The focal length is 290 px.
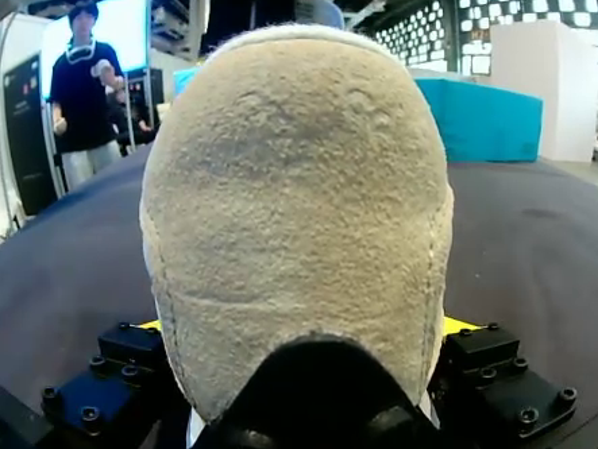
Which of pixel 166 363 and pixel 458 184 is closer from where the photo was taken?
pixel 166 363

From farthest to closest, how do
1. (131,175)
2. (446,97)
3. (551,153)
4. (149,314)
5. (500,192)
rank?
(551,153), (131,175), (446,97), (500,192), (149,314)

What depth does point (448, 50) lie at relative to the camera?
14.980 ft

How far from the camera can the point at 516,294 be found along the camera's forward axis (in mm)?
138

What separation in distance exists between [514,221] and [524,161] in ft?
1.159

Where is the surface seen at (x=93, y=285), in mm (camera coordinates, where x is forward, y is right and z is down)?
(168, -152, 47)

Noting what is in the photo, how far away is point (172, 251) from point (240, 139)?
2.7cm

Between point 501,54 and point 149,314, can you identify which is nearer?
point 149,314

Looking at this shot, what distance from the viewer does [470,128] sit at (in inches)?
15.47

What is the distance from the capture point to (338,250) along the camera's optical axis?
0.051m

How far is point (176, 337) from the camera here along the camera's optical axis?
57mm

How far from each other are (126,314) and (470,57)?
630.4 centimetres

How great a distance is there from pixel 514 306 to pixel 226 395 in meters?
0.165

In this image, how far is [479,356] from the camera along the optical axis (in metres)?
0.062

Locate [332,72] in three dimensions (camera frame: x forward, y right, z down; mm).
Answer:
(47, 6, -28)

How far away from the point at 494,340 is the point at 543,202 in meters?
0.316

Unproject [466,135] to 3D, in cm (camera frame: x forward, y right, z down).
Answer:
(39.8, 27.9, -14.6)

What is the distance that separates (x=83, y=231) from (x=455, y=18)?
6713 mm

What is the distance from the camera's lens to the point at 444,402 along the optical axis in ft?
0.215

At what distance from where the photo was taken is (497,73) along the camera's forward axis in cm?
377.4

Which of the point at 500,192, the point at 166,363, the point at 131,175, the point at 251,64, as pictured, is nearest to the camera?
the point at 251,64

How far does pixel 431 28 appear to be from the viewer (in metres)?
4.705

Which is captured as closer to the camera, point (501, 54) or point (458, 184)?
point (458, 184)
